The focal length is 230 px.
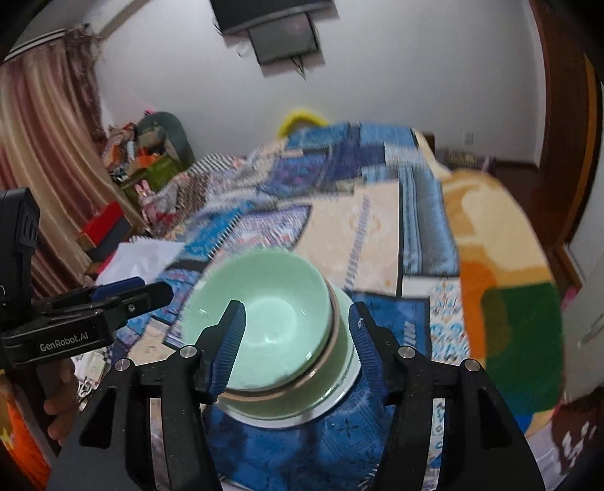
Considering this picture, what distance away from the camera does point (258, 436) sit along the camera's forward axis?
0.597 ft

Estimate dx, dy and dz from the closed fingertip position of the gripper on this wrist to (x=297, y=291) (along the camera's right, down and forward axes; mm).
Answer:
(1, 4, 104)

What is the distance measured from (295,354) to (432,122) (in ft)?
5.812

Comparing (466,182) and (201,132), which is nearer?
(466,182)

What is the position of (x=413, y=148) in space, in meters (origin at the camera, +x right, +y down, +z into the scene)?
(0.375, -0.325, 0.620)

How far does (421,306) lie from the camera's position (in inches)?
9.81

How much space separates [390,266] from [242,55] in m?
1.635

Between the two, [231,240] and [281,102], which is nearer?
[231,240]

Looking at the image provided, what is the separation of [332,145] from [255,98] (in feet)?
3.220

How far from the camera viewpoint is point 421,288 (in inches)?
10.36

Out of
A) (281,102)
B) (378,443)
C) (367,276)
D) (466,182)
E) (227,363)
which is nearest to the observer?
(227,363)

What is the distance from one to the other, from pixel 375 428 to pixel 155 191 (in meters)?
1.771

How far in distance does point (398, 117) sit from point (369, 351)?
5.562ft

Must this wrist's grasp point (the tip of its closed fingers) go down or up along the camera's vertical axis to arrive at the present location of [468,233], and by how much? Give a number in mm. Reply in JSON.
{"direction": "up", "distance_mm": 64}

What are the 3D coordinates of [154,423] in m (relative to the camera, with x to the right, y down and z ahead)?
(-0.187, 0.229, 0.204)

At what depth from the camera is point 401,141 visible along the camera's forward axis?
656 mm

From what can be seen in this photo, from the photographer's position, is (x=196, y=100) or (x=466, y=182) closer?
(x=466, y=182)

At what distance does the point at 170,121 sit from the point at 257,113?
0.687 metres

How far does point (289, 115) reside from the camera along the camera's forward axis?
1.421m

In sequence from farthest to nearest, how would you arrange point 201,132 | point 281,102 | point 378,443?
point 201,132, point 281,102, point 378,443

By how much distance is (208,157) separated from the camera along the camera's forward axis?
104.7cm

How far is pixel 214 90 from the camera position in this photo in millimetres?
1312

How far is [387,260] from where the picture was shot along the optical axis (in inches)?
11.93

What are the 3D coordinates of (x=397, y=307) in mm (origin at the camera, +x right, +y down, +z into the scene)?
(124, 68, 260)

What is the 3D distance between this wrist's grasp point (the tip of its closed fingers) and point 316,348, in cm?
5.3

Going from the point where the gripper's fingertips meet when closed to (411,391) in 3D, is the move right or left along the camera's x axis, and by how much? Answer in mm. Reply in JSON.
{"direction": "right", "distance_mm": 36}

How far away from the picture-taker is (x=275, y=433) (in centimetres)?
18.2
